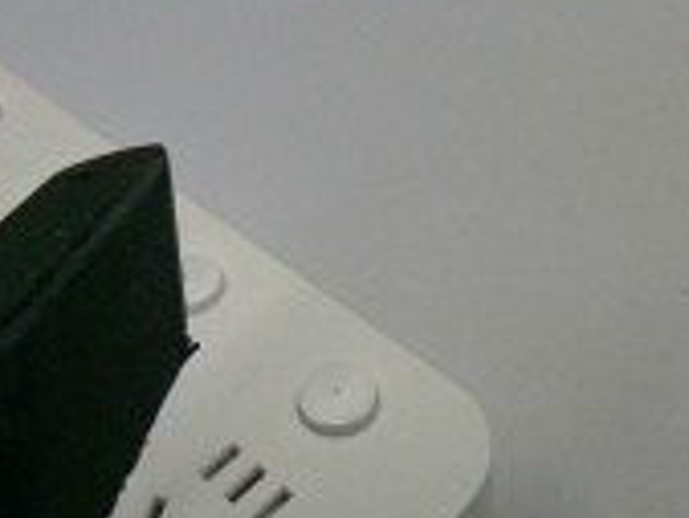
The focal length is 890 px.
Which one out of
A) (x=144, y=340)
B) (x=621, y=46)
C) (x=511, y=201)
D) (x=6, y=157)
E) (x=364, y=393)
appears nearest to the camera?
(x=144, y=340)

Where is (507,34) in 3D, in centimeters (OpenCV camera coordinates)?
(5.6, -7.6, 29.6)

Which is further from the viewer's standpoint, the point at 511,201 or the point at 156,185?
the point at 511,201

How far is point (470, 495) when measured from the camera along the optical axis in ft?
0.492

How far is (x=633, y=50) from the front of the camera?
11.27 inches

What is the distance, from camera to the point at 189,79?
28.9cm

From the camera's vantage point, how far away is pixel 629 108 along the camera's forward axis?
266mm

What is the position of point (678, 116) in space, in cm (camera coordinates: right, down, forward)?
(10.3, -4.4, 26.2)

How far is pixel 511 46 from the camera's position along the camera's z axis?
11.47 inches

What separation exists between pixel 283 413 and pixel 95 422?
0.249 ft

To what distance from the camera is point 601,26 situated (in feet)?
0.974

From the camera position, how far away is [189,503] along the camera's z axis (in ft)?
0.499

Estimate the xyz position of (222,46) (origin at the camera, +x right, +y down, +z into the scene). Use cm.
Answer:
(-4.0, -7.1, 30.0)

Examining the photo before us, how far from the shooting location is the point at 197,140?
268 mm

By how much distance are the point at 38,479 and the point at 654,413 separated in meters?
0.150

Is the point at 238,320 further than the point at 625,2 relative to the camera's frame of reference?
No

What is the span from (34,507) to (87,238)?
26 mm

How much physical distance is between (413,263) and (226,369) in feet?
0.247

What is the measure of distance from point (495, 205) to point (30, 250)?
172mm

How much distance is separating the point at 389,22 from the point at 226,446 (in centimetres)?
18.9

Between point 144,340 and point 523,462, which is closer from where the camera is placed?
point 144,340

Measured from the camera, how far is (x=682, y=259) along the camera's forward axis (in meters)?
0.223

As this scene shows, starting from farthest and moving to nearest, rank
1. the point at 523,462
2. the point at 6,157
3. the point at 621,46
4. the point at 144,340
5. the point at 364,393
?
the point at 621,46, the point at 6,157, the point at 523,462, the point at 364,393, the point at 144,340
